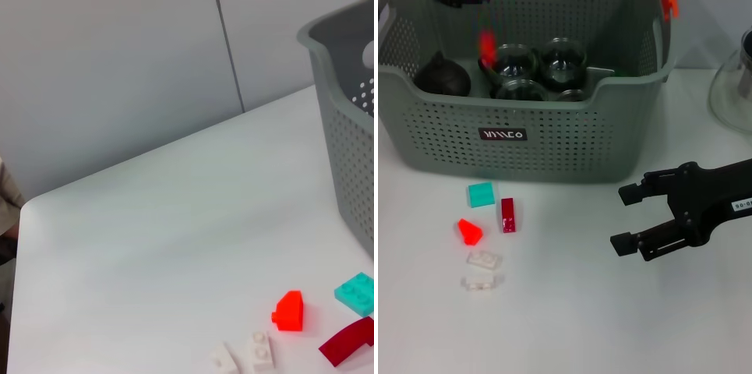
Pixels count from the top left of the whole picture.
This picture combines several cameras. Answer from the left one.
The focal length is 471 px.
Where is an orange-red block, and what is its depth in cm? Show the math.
Pixel: (289, 309)
Edges: (287, 291), (287, 331)
Apparent size = 331 - 291 = 40 px
Physical size: about 3.2 cm
Depth = focal length * physical size / apparent size = 471 * 3.2 / 40 = 37.7 cm
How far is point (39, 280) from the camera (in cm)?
55.4
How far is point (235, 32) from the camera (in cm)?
68.1
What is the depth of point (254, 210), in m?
0.529
